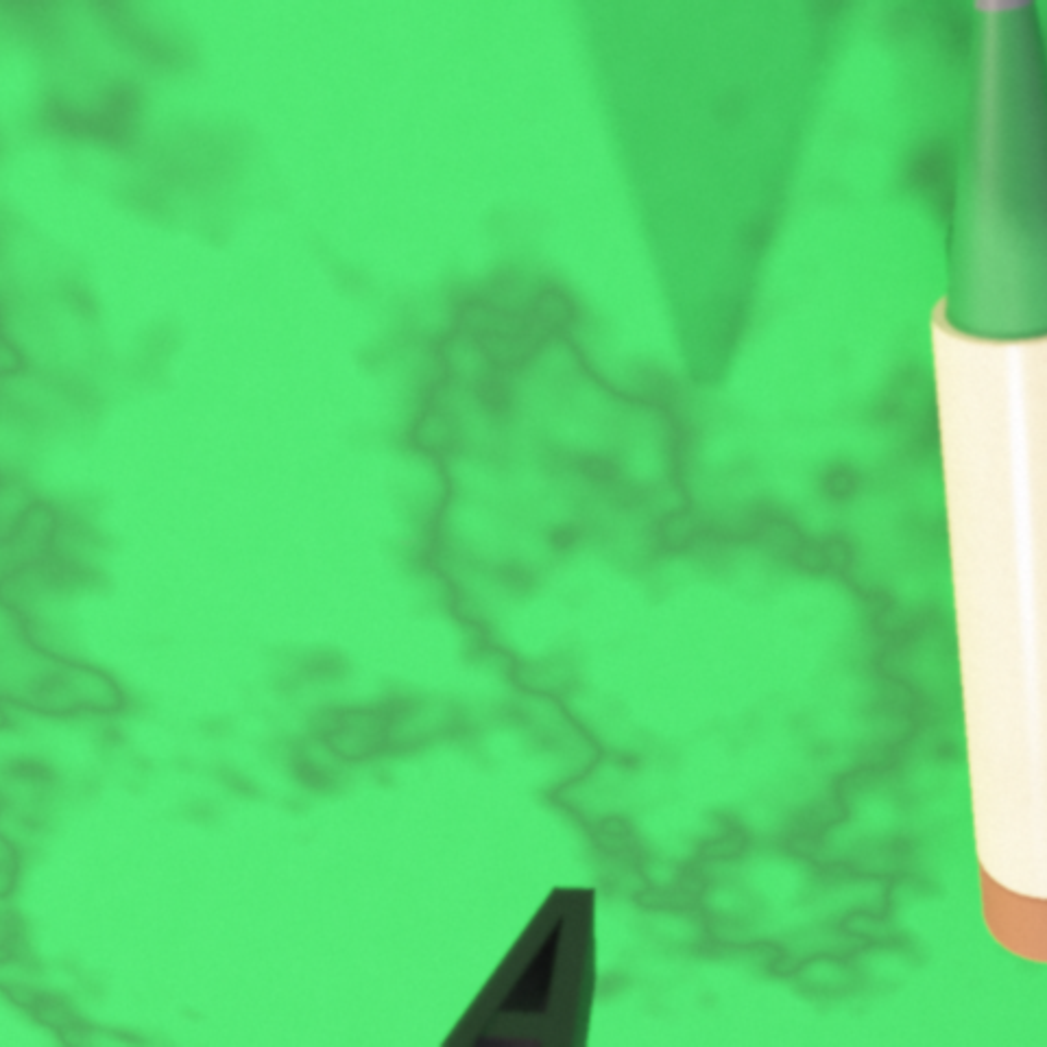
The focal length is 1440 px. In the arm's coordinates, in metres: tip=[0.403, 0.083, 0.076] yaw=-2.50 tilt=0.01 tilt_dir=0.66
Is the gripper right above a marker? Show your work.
Marker: at (1032, 507)
Going straight down, the gripper lands at: (918, 618)
Gap right in the picture ~ 0.008 m
Gap up in the picture ~ 0.025 m
Picture right, in the arm's axes = (cos(yaw), sin(yaw)) = (cos(-2.50), sin(-2.50)) = (-0.801, -0.598)
Picture up, in the arm's axes = (-sin(yaw), cos(yaw)) = (0.598, -0.801)
Move = gap right * picture right + gap up * picture up = 0.008 * (-0.801, -0.598) + 0.025 * (0.598, -0.801) = (0.009, -0.025) m
Goal = tip + move = (0.403, 0.083) + (0.009, -0.025) = (0.412, 0.058) m
Length of the move = sqrt(0.009**2 + (-0.025)**2) = 0.027 m
Lined up (within 0.02 m)? 0.027 >= 0.02, so no
